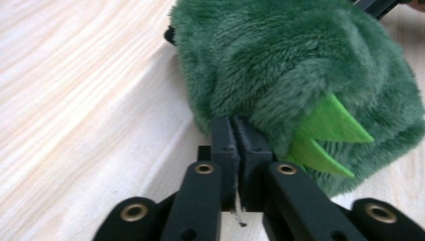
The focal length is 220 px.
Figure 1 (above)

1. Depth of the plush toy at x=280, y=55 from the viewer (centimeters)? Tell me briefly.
Depth: 10 cm.
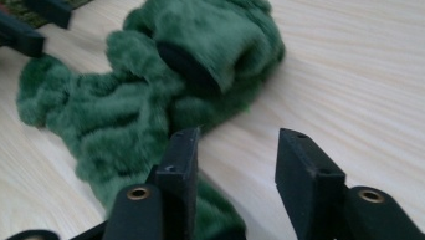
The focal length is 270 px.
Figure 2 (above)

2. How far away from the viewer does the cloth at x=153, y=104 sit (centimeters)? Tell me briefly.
18 cm.
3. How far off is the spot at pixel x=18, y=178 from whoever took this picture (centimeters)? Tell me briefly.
It's roughly 20 cm from the lens.
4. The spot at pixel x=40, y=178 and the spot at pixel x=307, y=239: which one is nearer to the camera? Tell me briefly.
The spot at pixel x=307, y=239 sits closer.
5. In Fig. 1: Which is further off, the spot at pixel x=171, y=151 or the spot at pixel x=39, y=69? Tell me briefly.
The spot at pixel x=39, y=69 is more distant.
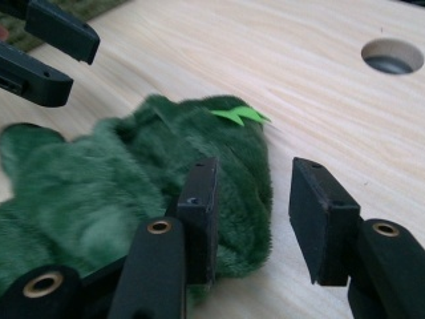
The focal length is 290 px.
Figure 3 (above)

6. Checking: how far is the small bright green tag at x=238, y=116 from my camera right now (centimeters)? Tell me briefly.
The small bright green tag at x=238, y=116 sits about 17 cm away.
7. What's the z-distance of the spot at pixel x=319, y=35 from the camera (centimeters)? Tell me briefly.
It's 27 cm away.
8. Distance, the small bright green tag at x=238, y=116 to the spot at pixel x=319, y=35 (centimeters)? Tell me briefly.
About 16 cm.
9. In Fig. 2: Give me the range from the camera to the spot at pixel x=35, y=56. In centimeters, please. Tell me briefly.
It's roughly 22 cm from the lens.
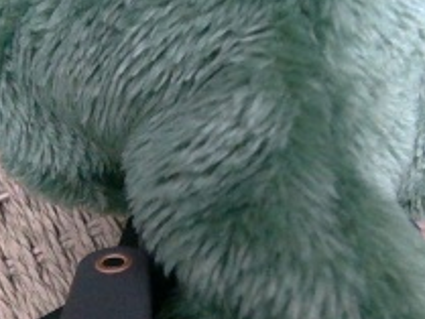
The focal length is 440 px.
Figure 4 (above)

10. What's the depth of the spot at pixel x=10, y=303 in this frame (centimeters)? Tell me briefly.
It's about 16 cm away.
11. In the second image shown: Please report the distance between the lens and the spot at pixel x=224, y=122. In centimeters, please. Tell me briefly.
21 cm.
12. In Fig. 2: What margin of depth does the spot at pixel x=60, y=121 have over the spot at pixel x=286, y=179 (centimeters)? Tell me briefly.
Estimated 12 cm.
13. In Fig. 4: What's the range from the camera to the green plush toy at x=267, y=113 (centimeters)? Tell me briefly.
Maybe 7 cm.
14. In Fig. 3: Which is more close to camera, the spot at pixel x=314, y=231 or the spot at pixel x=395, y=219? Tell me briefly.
The spot at pixel x=314, y=231 is closest.
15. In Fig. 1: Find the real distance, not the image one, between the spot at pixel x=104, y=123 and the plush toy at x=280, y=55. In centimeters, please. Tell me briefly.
The distance is about 12 cm.
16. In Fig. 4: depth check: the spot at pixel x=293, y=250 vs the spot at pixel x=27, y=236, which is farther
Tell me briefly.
The spot at pixel x=27, y=236 is farther.
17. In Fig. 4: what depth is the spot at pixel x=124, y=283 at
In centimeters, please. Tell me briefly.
Roughly 7 cm.
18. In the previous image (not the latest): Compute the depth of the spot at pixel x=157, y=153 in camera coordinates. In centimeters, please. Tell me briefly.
17 cm or so.
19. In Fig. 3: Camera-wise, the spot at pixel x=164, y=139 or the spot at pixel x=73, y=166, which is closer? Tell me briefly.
That's the spot at pixel x=73, y=166.
